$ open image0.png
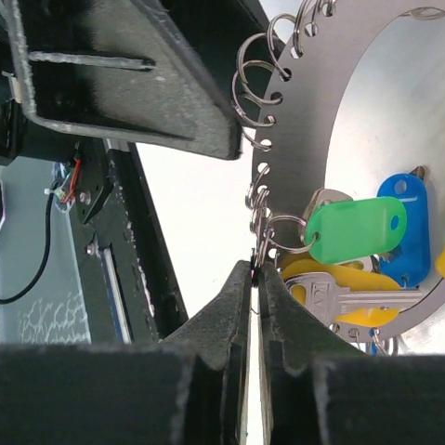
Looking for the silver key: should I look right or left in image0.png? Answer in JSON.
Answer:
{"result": "right"}
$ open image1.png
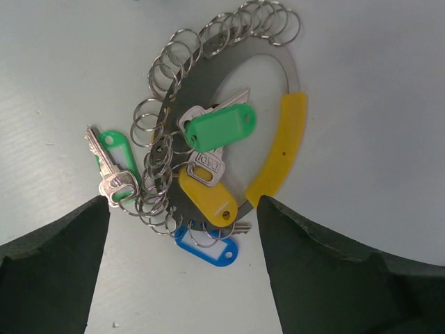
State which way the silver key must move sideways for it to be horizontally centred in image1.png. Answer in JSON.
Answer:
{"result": "right"}
